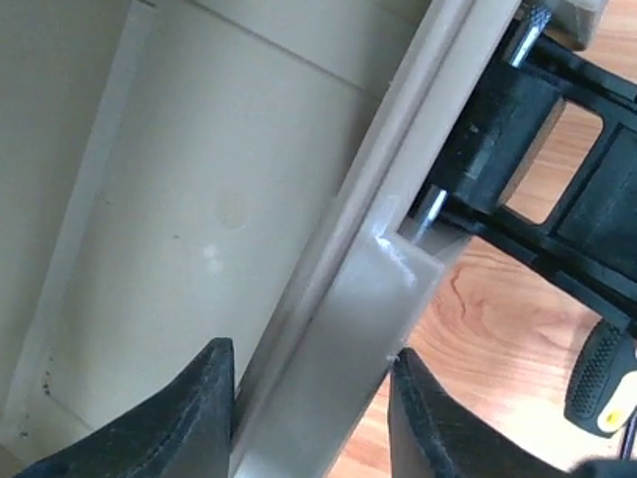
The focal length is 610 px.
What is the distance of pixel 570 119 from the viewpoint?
258 mm

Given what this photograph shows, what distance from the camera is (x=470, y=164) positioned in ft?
0.412

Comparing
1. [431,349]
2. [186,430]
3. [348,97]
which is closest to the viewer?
[186,430]

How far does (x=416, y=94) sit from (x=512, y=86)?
0.022 meters

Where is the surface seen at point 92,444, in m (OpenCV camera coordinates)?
(-0.033, 0.030, 0.087)

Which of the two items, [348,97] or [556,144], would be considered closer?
[348,97]

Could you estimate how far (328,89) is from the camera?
21.8 cm

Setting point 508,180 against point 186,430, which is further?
point 508,180

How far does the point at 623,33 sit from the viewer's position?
0.246 metres

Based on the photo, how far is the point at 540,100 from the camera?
0.123 m

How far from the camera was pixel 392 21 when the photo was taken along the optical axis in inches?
8.16

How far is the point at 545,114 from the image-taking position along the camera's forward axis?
0.124 metres

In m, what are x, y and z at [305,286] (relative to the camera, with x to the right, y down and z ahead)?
(-0.003, 0.010, 0.127)

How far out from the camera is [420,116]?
0.389ft

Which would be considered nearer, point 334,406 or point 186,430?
point 186,430

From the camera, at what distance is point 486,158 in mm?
125

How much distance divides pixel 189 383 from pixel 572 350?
0.204 meters

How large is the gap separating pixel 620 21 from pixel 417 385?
8.08 inches

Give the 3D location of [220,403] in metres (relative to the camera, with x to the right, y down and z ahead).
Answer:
(-0.018, 0.030, 0.109)

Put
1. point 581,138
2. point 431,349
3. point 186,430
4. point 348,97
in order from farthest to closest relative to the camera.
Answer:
point 431,349 > point 581,138 > point 348,97 > point 186,430

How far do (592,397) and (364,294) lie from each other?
158 mm

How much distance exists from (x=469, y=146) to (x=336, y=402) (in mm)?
61

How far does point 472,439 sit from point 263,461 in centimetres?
6.4
